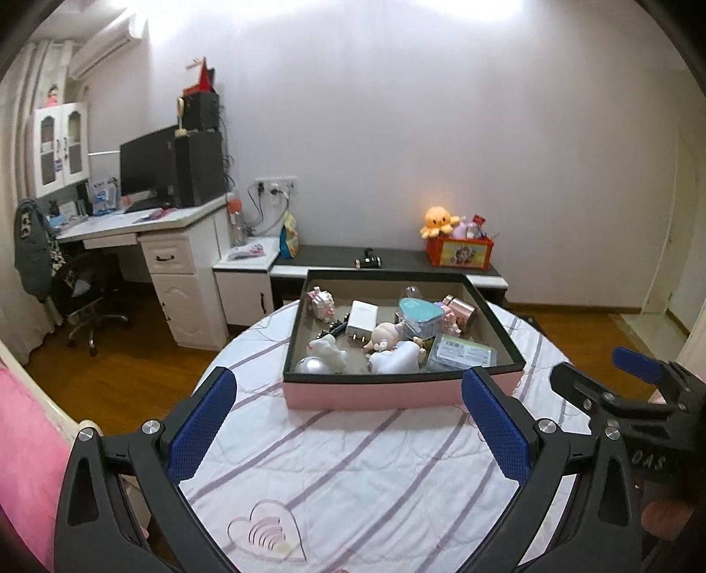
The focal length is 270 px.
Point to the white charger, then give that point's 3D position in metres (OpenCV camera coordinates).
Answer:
(362, 318), at (0.022, 0.039, 0.384)

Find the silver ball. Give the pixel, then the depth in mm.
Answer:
[308,364], 285 mm

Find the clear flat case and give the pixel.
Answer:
[463, 352]

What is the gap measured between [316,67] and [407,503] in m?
1.616

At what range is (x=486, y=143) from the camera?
1.193m

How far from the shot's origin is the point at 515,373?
0.884 feet

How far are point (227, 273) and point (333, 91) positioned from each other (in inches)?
42.55

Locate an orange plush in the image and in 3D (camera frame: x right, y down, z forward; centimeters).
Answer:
[438, 220], at (46.0, -35.2, 127.5)

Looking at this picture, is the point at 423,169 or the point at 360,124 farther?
the point at 423,169

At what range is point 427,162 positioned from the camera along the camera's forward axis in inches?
50.63

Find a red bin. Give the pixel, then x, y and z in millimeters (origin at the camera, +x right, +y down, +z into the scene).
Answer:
(461, 251), at (590, -200, 1298)

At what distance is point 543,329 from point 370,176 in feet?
4.987

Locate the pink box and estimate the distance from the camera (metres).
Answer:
(375, 392), 0.268 metres

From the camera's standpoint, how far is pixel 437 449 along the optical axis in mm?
238

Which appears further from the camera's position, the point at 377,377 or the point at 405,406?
the point at 405,406

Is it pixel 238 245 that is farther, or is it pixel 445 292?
pixel 238 245

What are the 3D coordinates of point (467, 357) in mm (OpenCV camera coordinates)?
(152, 84, 309)

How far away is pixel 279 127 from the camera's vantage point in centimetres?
122.6

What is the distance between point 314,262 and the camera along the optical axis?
1346mm

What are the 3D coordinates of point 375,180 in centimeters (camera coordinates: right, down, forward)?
(15.4, -58.7, 135.8)

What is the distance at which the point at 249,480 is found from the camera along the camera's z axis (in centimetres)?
19.9

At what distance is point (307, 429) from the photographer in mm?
261

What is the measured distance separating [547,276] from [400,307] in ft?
5.939
